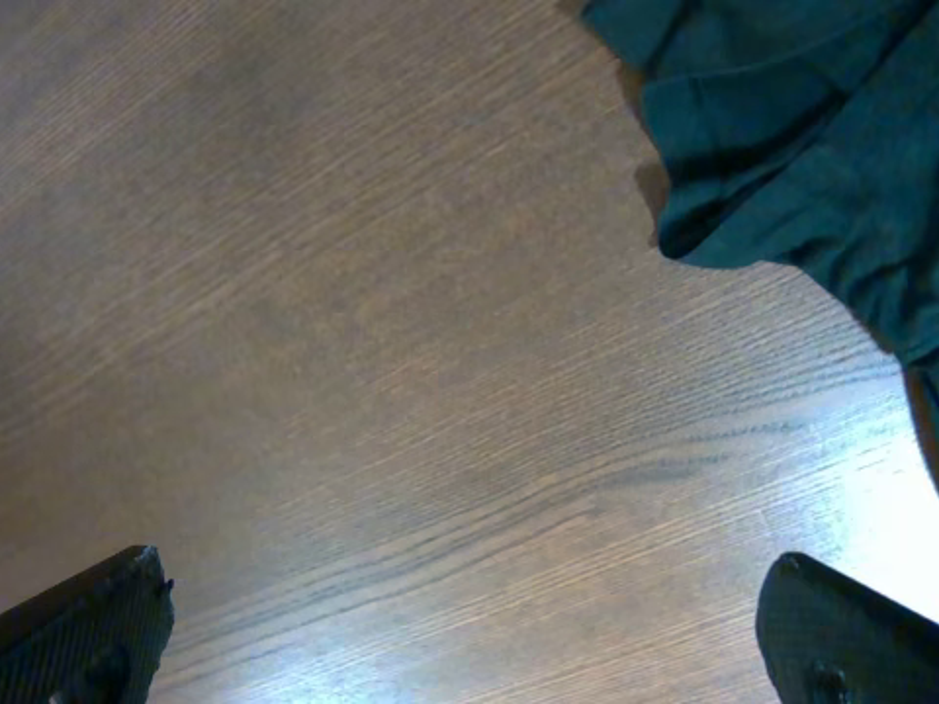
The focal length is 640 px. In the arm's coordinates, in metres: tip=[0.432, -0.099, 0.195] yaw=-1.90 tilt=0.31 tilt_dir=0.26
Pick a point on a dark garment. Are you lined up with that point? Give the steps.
Dark garment: pixel (861, 176)
Spot straight below the gripper: (544, 353)
Gap right in the image ≈ 0.121 m
Gap up in the image ≈ 0.077 m
Image right, in the arm's axes = (cos(yaw), sin(yaw)) = (cos(-1.90), sin(-1.90)) = (-0.323, -0.946)
Image up, in the arm's axes = (-sin(yaw), cos(yaw)) = (0.946, -0.323)
Move = gap right × image right + gap up × image up = 0.121 × (-0.323, -0.946) + 0.077 × (0.946, -0.323) = (0.034, -0.139) m
New position = tip + move = (0.432, -0.099) + (0.034, -0.139) = (0.466, -0.238) m
Distance to move = √(0.034² + (-0.139)²) = 0.143 m
Lined up (within 0.02 m)? 0.143 ≥ 0.02, so no
